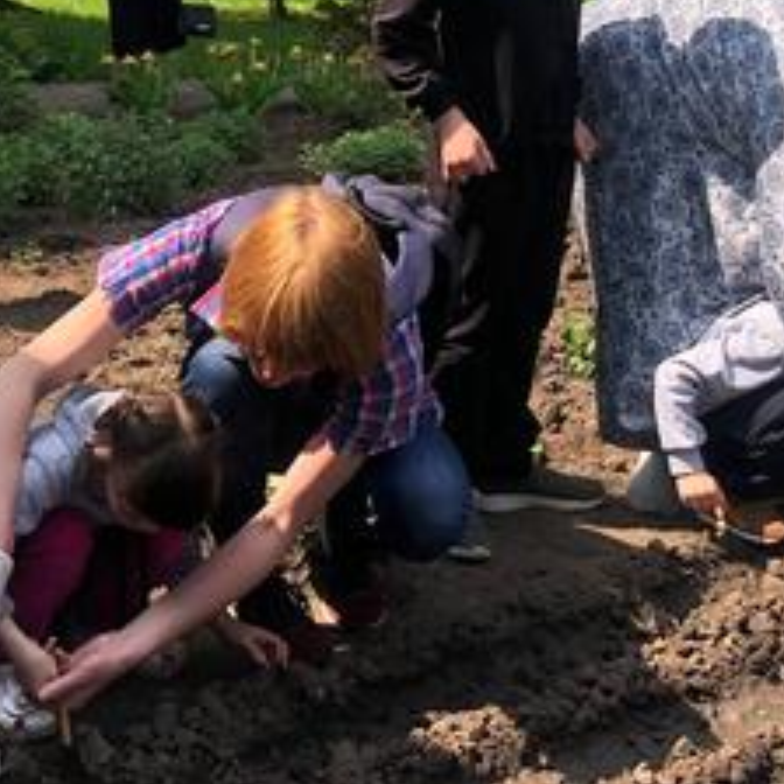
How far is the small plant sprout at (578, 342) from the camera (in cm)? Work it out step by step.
Endpoints: (578, 314), (578, 377)
True span ≈ 17.7 cm
Span in the image = 377 - 314 = 63 px
Focal length ≈ 1680 px
Depth = focal length · true span / span in the image = 1680 · 17.7 / 63 = 472.0 cm
